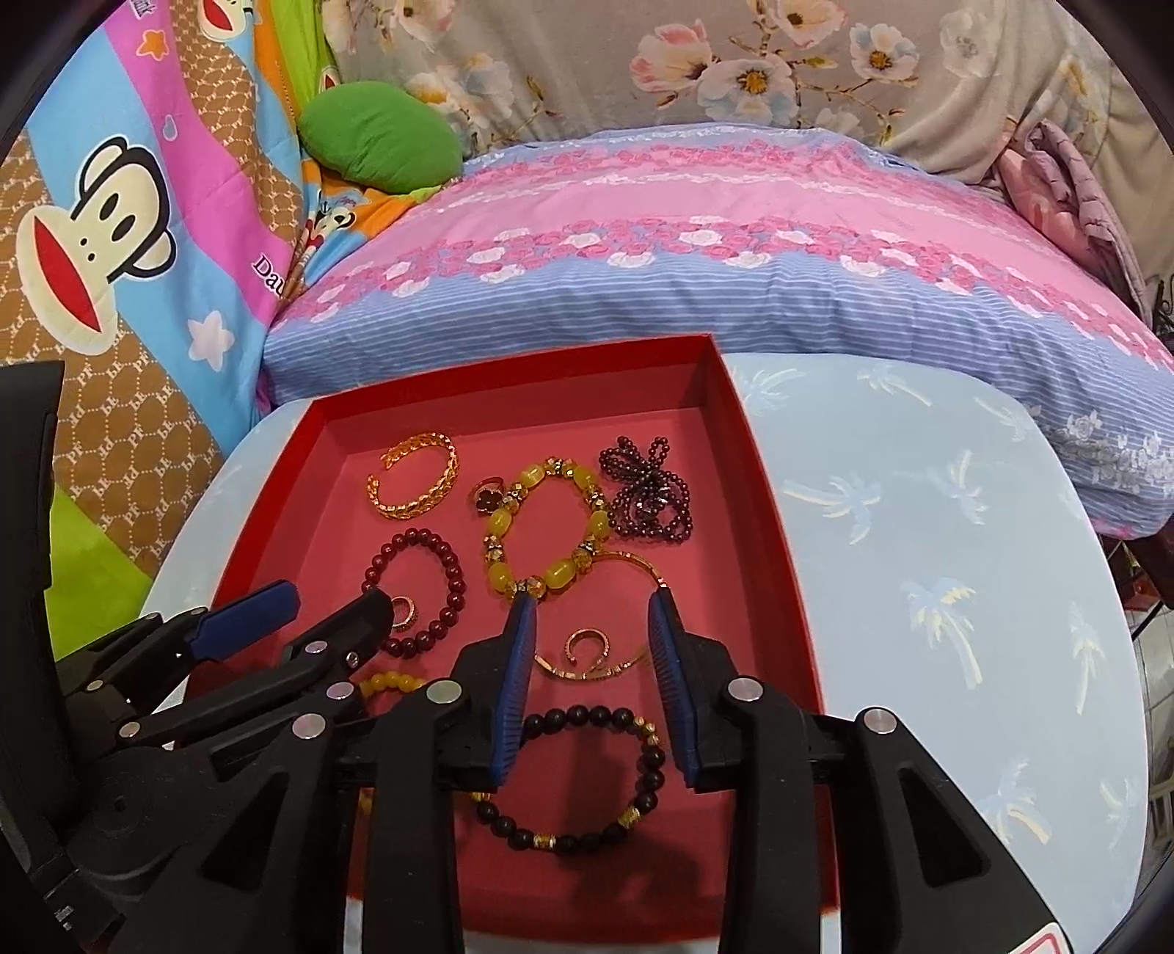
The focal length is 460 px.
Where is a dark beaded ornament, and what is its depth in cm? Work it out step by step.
Pixel: (650, 494)
Edge pixels: (615, 495), (685, 483)
Apparent span = √((685 − 615)² + (495 − 483)²) = 71 px
Actual span ≈ 3.3 cm
Depth = focal length × actual span / apparent span = 460 × 3.3 / 71 = 21.4 cm
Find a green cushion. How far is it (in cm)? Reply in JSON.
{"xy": [373, 133], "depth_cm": 53.2}
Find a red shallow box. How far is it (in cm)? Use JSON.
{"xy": [315, 531], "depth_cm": 23.5}
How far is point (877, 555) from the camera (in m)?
0.171
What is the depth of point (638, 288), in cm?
29.9
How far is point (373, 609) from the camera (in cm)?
14.2
